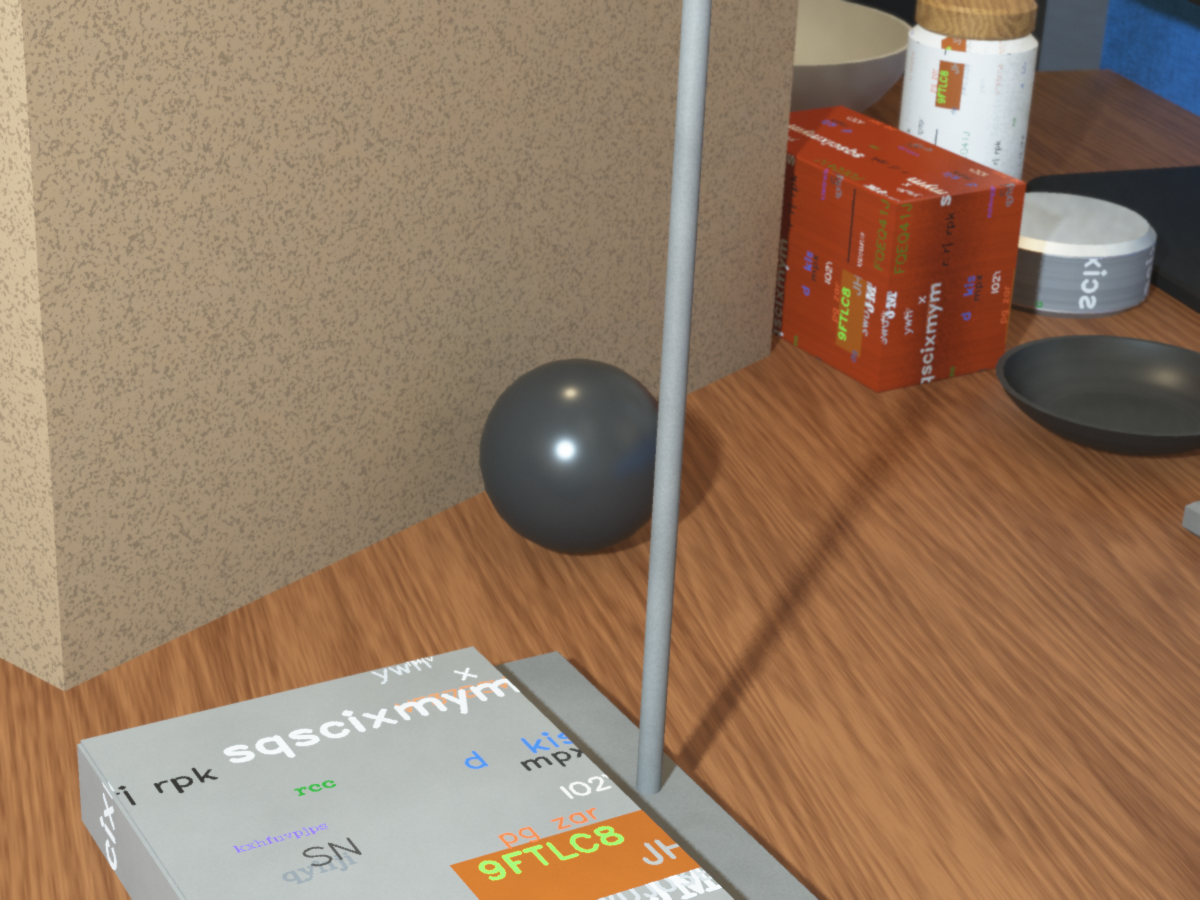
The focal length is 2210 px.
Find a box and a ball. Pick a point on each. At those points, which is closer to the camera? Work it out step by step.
Box: at (893, 252), depth ≈ 88.5 cm
Ball: at (572, 455), depth ≈ 72.6 cm
Depths: 72.6 < 88.5
Answer: ball
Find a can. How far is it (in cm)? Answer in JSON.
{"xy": [1081, 257], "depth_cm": 98.5}
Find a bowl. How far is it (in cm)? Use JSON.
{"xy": [1108, 392], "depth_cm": 91.1}
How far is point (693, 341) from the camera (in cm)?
89.2
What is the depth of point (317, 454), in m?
0.728
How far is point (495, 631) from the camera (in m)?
0.712
